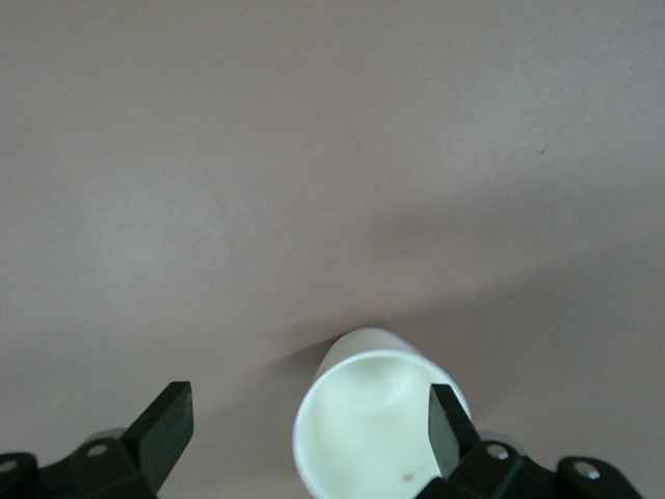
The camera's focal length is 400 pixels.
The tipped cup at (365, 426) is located 3.5 inches from the end effector's fingertips.
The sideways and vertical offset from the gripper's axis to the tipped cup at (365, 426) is 1.1 inches right and 1.8 inches down.
